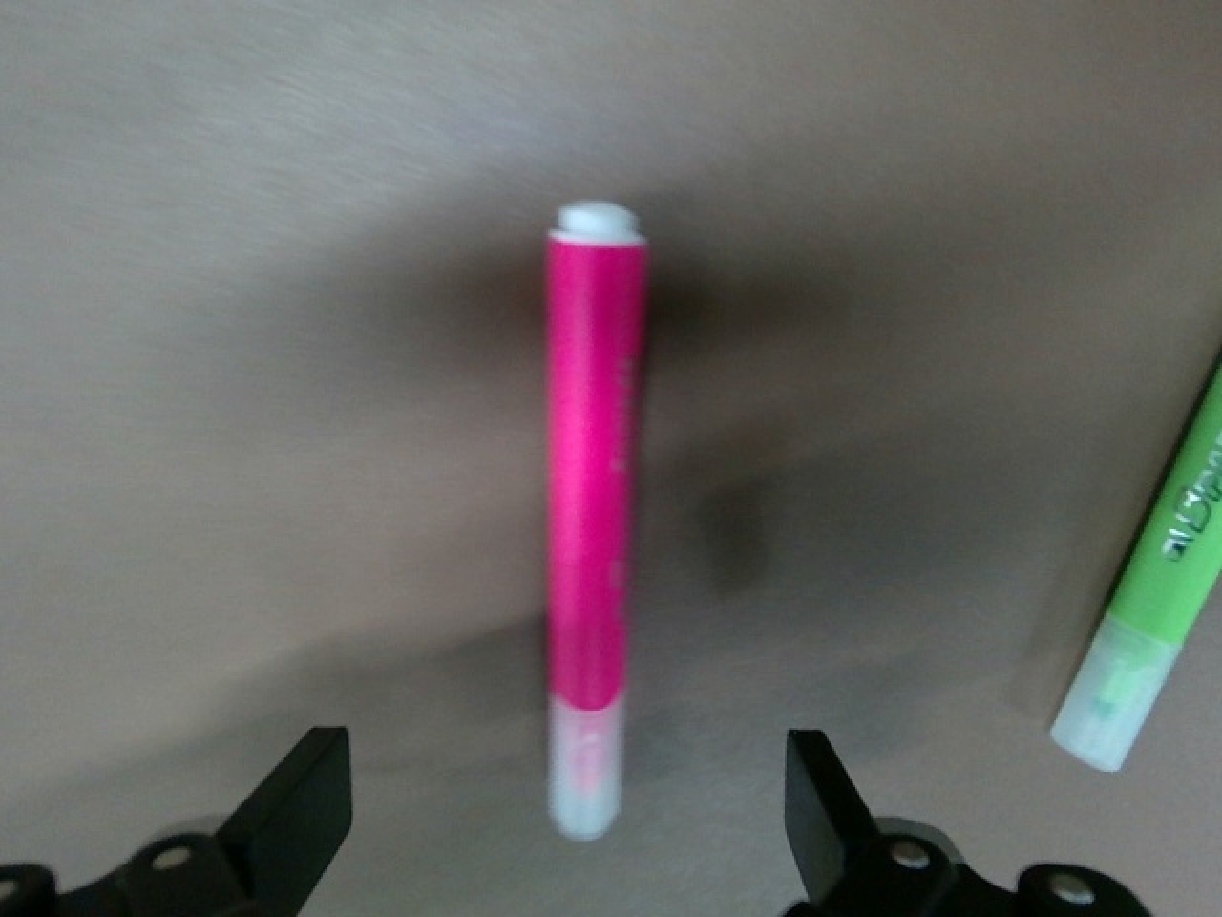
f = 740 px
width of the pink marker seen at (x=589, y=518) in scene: 0.016 m
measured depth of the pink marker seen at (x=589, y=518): 0.143 m
